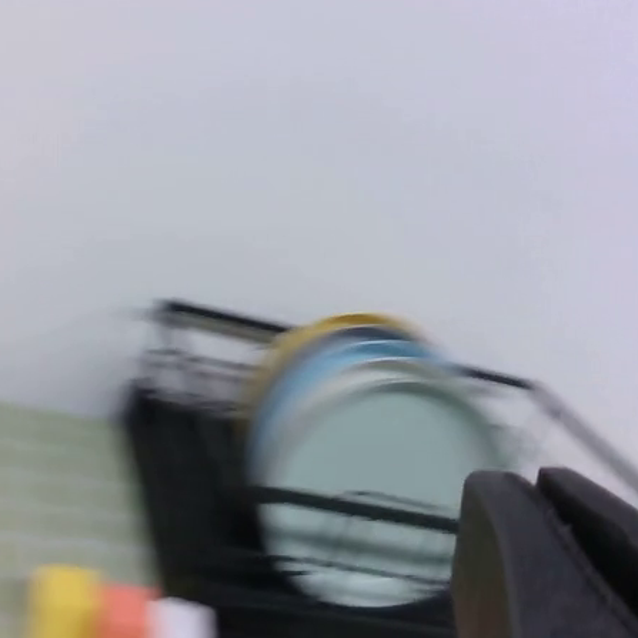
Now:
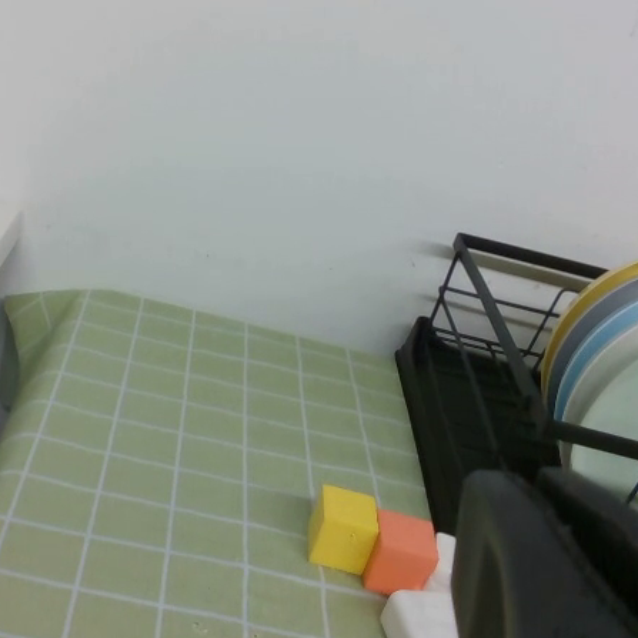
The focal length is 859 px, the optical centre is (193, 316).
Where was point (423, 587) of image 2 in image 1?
out of view
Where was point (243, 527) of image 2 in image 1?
out of view
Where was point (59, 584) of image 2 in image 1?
out of view
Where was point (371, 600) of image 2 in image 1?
out of view
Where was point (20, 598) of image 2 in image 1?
out of view
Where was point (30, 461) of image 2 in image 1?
out of view
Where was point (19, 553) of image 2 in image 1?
out of view
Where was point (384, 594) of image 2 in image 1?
out of view
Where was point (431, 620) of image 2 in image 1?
out of view
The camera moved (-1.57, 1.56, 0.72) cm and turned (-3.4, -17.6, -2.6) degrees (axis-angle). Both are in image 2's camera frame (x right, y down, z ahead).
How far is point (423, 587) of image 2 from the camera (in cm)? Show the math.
Match in image 1: out of view, so can't triangulate
Estimated depth ≈ 53.6 cm
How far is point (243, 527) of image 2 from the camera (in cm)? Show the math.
Match in image 1: out of view, so can't triangulate
Estimated depth ≈ 58.0 cm
